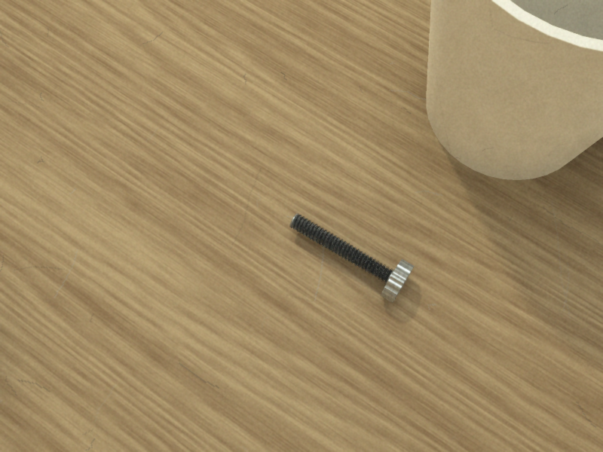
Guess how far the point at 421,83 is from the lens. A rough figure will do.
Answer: About 268mm.
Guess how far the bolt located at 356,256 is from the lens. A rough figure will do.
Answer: About 234mm.
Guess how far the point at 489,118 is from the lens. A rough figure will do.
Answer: About 212mm.
